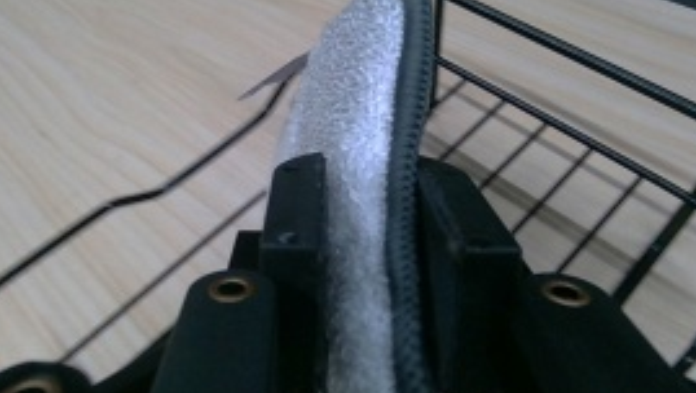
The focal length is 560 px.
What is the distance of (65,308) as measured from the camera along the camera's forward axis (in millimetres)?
213

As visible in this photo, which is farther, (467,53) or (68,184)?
(467,53)

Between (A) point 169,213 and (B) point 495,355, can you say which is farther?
(A) point 169,213

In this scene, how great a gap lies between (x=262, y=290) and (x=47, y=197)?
8.43 inches

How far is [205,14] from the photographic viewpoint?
0.311m

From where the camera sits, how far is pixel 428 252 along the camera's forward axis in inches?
3.41

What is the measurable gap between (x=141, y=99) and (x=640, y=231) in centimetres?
22.9

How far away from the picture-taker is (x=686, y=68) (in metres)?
0.260

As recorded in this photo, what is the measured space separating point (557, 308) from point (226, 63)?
0.817 feet

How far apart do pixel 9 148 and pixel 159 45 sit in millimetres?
93

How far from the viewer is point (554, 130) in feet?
0.804

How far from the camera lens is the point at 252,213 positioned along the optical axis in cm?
23.3

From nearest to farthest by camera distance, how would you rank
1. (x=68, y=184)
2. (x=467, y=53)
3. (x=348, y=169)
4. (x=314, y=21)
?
(x=348, y=169) → (x=68, y=184) → (x=467, y=53) → (x=314, y=21)

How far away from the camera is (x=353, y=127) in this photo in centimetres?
10.7

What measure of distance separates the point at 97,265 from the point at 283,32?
0.502 ft

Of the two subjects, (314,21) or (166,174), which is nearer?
(166,174)

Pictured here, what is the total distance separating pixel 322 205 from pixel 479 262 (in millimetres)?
26

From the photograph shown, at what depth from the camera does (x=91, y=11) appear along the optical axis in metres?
0.321

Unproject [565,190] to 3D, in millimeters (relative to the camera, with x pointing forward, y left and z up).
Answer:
(228, -85, 3)

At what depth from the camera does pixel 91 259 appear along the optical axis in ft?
0.740

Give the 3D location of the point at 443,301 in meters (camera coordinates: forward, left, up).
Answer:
(0.079, -0.013, -0.014)

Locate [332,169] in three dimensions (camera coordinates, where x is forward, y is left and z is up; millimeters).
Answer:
(105, 3, 5)

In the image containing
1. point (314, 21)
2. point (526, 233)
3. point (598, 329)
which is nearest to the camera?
point (598, 329)
